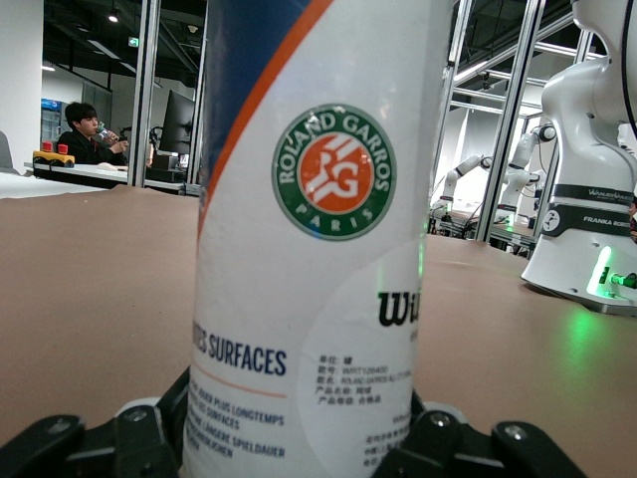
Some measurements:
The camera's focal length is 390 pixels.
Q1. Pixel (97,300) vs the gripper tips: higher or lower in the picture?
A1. Higher

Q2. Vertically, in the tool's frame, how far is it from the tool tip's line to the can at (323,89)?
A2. Up: 10.4 cm

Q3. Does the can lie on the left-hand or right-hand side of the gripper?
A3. Right

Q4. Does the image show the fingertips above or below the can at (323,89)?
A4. Below

